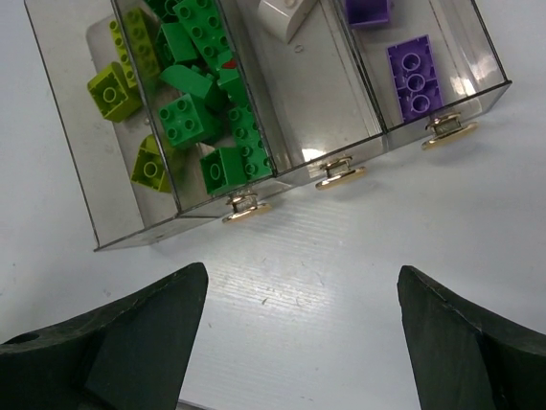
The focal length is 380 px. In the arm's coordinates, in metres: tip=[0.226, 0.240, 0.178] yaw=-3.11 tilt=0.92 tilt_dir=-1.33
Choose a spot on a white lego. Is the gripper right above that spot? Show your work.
White lego: at (282, 16)
Where the gripper would land: (363, 252)
Gap right in the image ~ -0.061 m
Gap up in the image ~ 0.191 m
Image right, in the arm's axes = (cos(yaw), sin(yaw)) = (cos(-3.11), sin(-3.11)) = (-1.000, -0.032)
Image up, in the arm's axes = (-sin(yaw), cos(yaw)) = (0.032, -1.000)
Move = gap right * image right + gap up * image up = -0.061 * (-1.000, -0.032) + 0.191 * (0.032, -1.000) = (0.067, -0.189) m
New position = tip + move = (0.226, 0.240) + (0.067, -0.189) = (0.293, 0.051) m
Length of the move = sqrt(0.067**2 + (-0.189)**2) = 0.201 m
Lined up (within 0.02 m)? 0.201 >= 0.02, so no
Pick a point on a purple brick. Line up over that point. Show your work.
Purple brick: at (412, 62)
Where the gripper would land: (363, 252)
Gap right in the image ~ 0.041 m
Gap up in the image ~ 0.145 m
Image right, in the arm's axes = (cos(yaw), sin(yaw)) = (cos(-3.11), sin(-3.11)) = (-1.000, -0.032)
Image up, in the arm's axes = (-sin(yaw), cos(yaw)) = (0.032, -1.000)
Move = gap right * image right + gap up * image up = 0.041 * (-1.000, -0.032) + 0.145 * (0.032, -1.000) = (-0.036, -0.146) m
New position = tip + move = (0.226, 0.240) + (-0.036, -0.146) = (0.190, 0.094) m
Length of the move = sqrt((-0.036)**2 + (-0.146)**2) = 0.150 m
Lined up already (within 0.02 m)? 0.150 >= 0.02, so no
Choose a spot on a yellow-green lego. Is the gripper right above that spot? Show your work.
Yellow-green lego: at (116, 101)
Where the gripper would land: (363, 252)
Gap right in the image ~ -0.217 m
Gap up in the image ~ 0.136 m
Image right, in the arm's axes = (cos(yaw), sin(yaw)) = (cos(-3.11), sin(-3.11)) = (-1.000, -0.032)
Image up, in the arm's axes = (-sin(yaw), cos(yaw)) = (0.032, -1.000)
Move = gap right * image right + gap up * image up = -0.217 * (-1.000, -0.032) + 0.136 * (0.032, -1.000) = (0.221, -0.129) m
New position = tip + move = (0.226, 0.240) + (0.221, -0.129) = (0.447, 0.111) m
Length of the move = sqrt(0.221**2 + (-0.129)**2) = 0.256 m
Lined up (within 0.02 m)? 0.256 >= 0.02, so no
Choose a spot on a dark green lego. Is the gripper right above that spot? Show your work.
Dark green lego: at (188, 122)
Where the gripper would land: (363, 252)
Gap right in the image ~ -0.124 m
Gap up in the image ~ 0.101 m
Image right, in the arm's axes = (cos(yaw), sin(yaw)) = (cos(-3.11), sin(-3.11)) = (-1.000, -0.032)
Image up, in the arm's axes = (-sin(yaw), cos(yaw)) = (0.032, -1.000)
Move = gap right * image right + gap up * image up = -0.124 * (-1.000, -0.032) + 0.101 * (0.032, -1.000) = (0.127, -0.097) m
New position = tip + move = (0.226, 0.240) + (0.127, -0.097) = (0.353, 0.143) m
Length of the move = sqrt(0.127**2 + (-0.097)**2) = 0.160 m
Lined up (within 0.02 m)? 0.160 >= 0.02, so no
